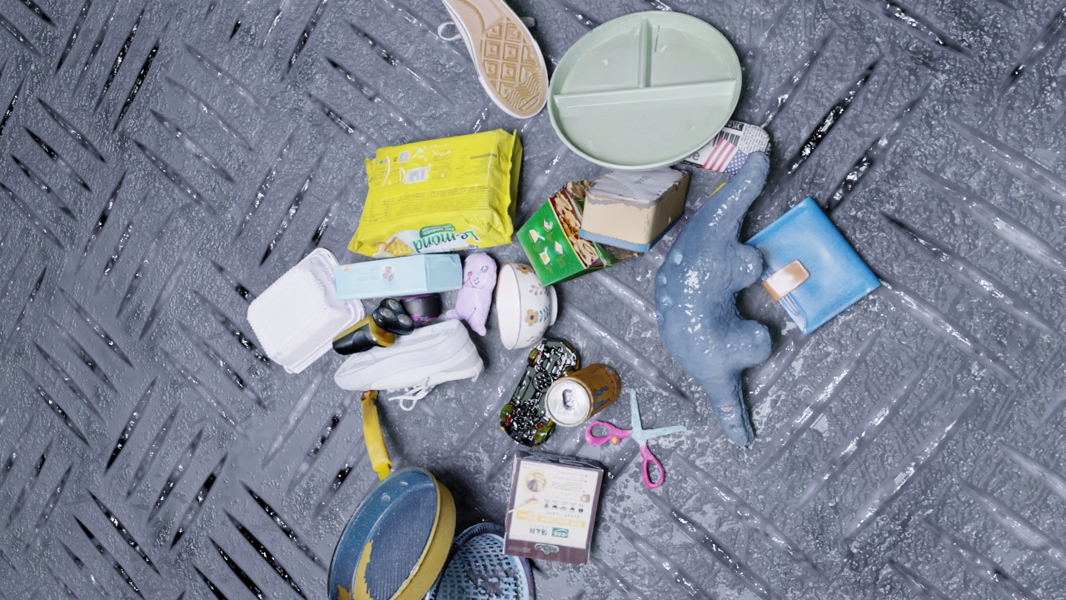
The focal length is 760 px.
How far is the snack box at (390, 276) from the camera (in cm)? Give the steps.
Opposite edges: (335, 285), (462, 269)
Actual size ≈ 17.7 cm
Apparent size = √((462 - 335)² + (285 - 269)²) = 128 px
Depth = focal length · actual size / apparent size = 760 · 17.7 / 128 = 105.1 cm
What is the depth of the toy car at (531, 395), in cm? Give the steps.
Opposite edges: (566, 342), (517, 442)
Actual size ≈ 14.8 cm
Apparent size = √((566 - 517)² + (442 - 342)²) = 111 px
Depth = focal length · actual size / apparent size = 760 · 14.8 / 111 = 101.3 cm
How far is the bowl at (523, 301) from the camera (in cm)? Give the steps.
Opposite edges: (523, 263), (523, 348)
Actual size ≈ 11.0 cm
Apparent size = 348 - 263 = 85 px
Depth = focal length · actual size / apparent size = 760 · 11.0 / 85 = 98.4 cm
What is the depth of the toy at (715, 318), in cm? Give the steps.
Opposite edges: (745, 160), (751, 442)
Actual size ≈ 33.3 cm
Apparent size = √((751 - 745)² + (442 - 160)²) = 282 px
Depth = focal length · actual size / apparent size = 760 · 33.3 / 282 = 89.7 cm
